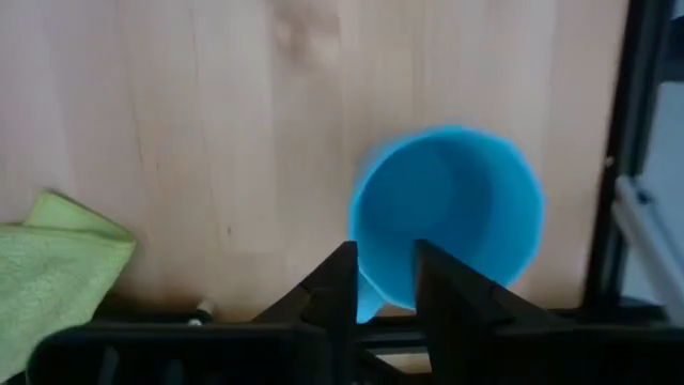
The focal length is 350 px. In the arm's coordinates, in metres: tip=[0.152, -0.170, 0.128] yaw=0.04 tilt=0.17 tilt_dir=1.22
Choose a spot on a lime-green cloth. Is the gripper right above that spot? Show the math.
Lime-green cloth: at (67, 250)
Going straight down, the gripper lands at: (347, 186)
Error right in the image ~ -0.184 m
Error up in the image ~ -0.037 m
Image right, in the arm's axes = (cos(yaw), sin(yaw)) = (cos(0.04), sin(0.04)) = (0.999, 0.040)
Image up, in the arm's axes = (-sin(yaw), cos(yaw)) = (-0.040, 0.999)
Move = error right * image right + error up * image up = -0.184 * (0.999, 0.040) + (-0.037) * (-0.040, 0.999) = (-0.182, -0.044) m
Goal = tip + move = (0.152, -0.170) + (-0.182, -0.044) = (-0.030, -0.214) m
Length of the move = sqrt((-0.182)**2 + (-0.044)**2) = 0.187 m
Lined up (within 0.02 m)? 0.187 >= 0.02, so no
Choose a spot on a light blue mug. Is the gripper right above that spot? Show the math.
Light blue mug: at (447, 188)
Going straight down, the gripper lands at: (347, 186)
Error right in the image ~ 0.068 m
Error up in the image ~ 0.000 m
Image right, in the arm's axes = (cos(yaw), sin(yaw)) = (cos(0.04), sin(0.04)) = (0.999, 0.040)
Image up, in the arm's axes = (-sin(yaw), cos(yaw)) = (-0.040, 0.999)
Move = error right * image right + error up * image up = 0.068 * (0.999, 0.040) + 0.000 * (-0.040, 0.999) = (0.068, 0.003) m
Goal = tip + move = (0.152, -0.170) + (0.068, 0.003) = (0.220, -0.167) m
Length of the move = sqrt(0.068**2 + 0.003**2) = 0.068 m
Lined up (within 0.02 m)? 0.068 >= 0.02, so no
